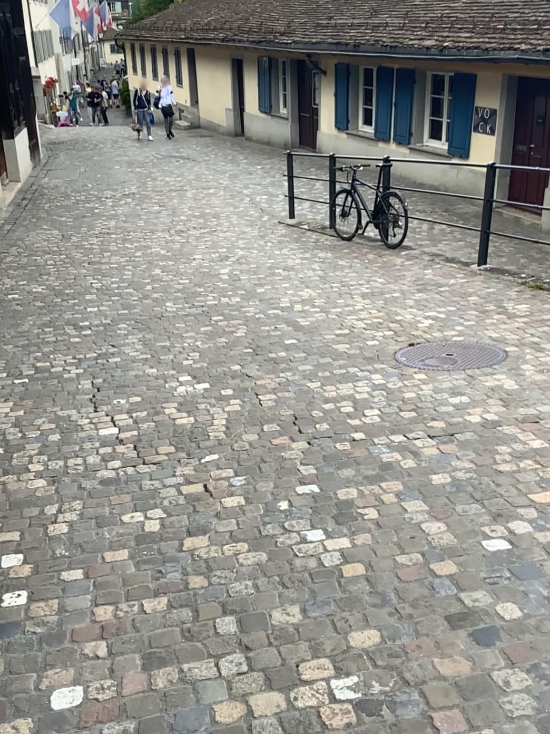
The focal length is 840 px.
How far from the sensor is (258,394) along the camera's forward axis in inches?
190

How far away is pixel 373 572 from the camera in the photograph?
9.47ft

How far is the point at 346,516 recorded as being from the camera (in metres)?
3.33

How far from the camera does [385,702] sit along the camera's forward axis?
2.20 meters

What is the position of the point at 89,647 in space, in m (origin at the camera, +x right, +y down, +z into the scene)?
(-0.57, 0.86, 2.56)

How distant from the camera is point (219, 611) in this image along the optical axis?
272 cm

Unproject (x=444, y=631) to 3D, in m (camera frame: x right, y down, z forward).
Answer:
(0.52, 0.80, 2.50)

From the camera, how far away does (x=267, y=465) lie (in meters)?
3.88

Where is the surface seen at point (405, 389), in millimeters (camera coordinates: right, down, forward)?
(748, 133, 4781)

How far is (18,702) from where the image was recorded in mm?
2325

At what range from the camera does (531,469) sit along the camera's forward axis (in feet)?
11.9

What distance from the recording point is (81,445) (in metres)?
4.22
